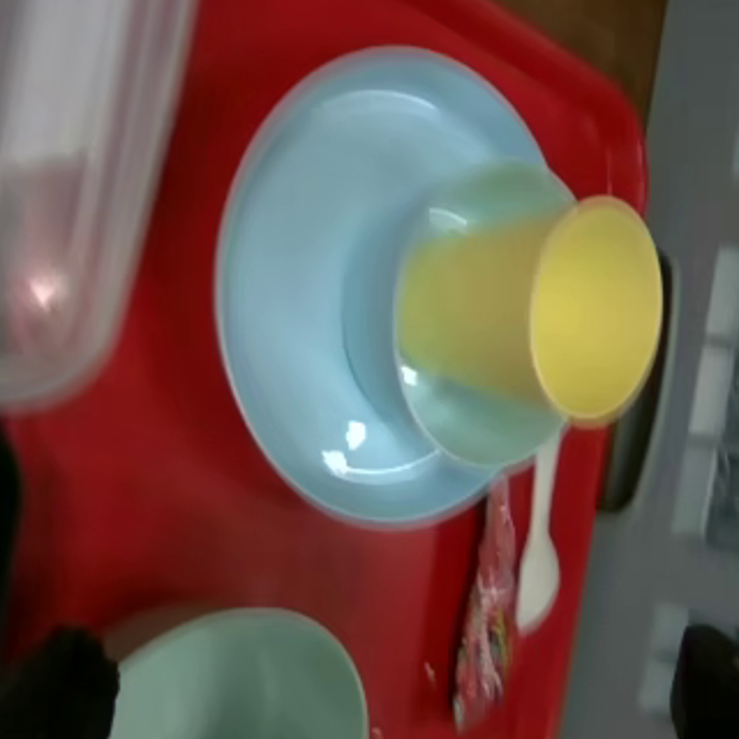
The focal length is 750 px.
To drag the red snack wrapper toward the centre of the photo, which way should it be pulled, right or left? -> left
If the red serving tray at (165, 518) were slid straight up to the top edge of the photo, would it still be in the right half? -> no
